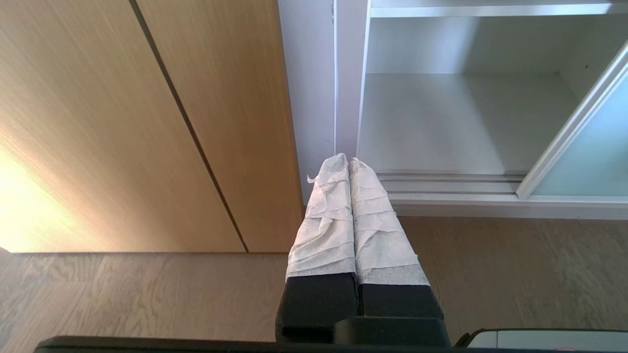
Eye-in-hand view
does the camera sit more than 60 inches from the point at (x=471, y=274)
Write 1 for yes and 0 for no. 0
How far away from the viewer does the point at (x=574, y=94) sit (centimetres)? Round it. Depth: 116 centimetres.
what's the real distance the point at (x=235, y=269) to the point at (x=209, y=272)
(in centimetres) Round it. Around 7 centimetres, point to point.
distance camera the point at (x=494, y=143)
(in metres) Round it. Roughly 1.03 metres.
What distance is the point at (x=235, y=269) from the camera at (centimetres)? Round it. I'd say 87 centimetres.
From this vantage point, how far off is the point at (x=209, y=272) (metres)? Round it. About 0.87 metres.
